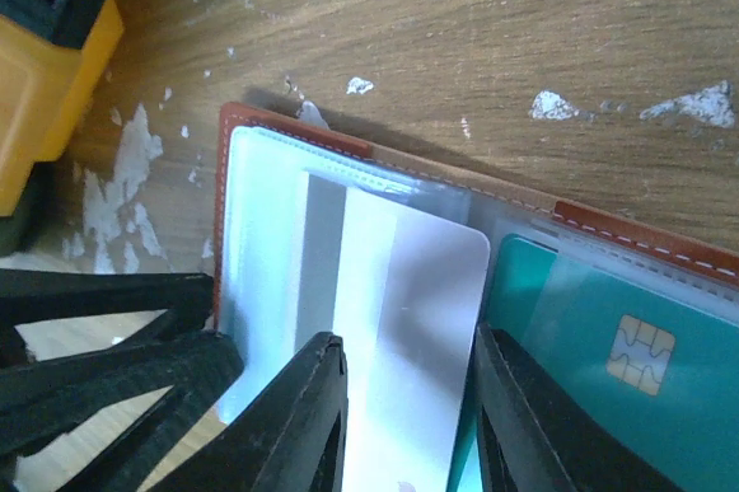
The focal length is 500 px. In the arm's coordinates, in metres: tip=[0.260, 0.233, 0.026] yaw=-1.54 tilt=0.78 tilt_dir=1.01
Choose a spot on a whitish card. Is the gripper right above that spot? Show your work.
Whitish card: at (407, 303)
Going straight down, the gripper lands at: (427, 351)
Offset right in the image: about -0.005 m
Offset up in the image: about 0.009 m
Image right, in the arm's axes = (cos(yaw), sin(yaw)) = (cos(-1.54), sin(-1.54)) = (0.031, -1.000)
Image up, in the arm's axes = (-sin(yaw), cos(yaw)) = (1.000, 0.031)
Move = offset right * image right + offset up * image up = -0.005 * (0.031, -1.000) + 0.009 * (1.000, 0.031) = (0.009, 0.005) m
Goal = tip + move = (0.260, 0.233) + (0.009, 0.005) = (0.269, 0.238) m
Length of the move = sqrt(0.009^2 + 0.005^2) = 0.010 m
Lined up (within 0.02 m)? 0.010 < 0.02, so yes
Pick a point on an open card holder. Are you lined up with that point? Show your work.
Open card holder: at (227, 201)
Going straight down, the gripper lands at: (427, 351)
Offset right in the image: about -0.068 m
Offset up in the image: about 0.027 m
Image right, in the arm's axes = (cos(yaw), sin(yaw)) = (cos(-1.54), sin(-1.54)) = (0.031, -1.000)
Image up, in the arm's axes = (-sin(yaw), cos(yaw)) = (1.000, 0.031)
Move = offset right * image right + offset up * image up = -0.068 * (0.031, -1.000) + 0.027 * (1.000, 0.031) = (0.025, 0.069) m
Goal = tip + move = (0.260, 0.233) + (0.025, 0.069) = (0.285, 0.302) m
Length of the move = sqrt(0.025^2 + 0.069^2) = 0.073 m
Lined up (within 0.02 m)? 0.073 >= 0.02, so no
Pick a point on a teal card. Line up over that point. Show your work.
Teal card: at (712, 417)
Going straight down, the gripper lands at: (427, 351)
Offset right in the image: about 0.049 m
Offset up in the image: about 0.000 m
Image right, in the arm's axes = (cos(yaw), sin(yaw)) = (cos(-1.54), sin(-1.54)) = (0.031, -1.000)
Image up, in the arm's axes = (-sin(yaw), cos(yaw)) = (1.000, 0.031)
Move = offset right * image right + offset up * image up = 0.049 * (0.031, -1.000) + 0.000 * (1.000, 0.031) = (0.002, -0.049) m
Goal = tip + move = (0.260, 0.233) + (0.002, -0.049) = (0.262, 0.184) m
Length of the move = sqrt(0.002^2 + (-0.049)^2) = 0.049 m
Lined up to begin with (within 0.02 m)? 0.049 >= 0.02, so no
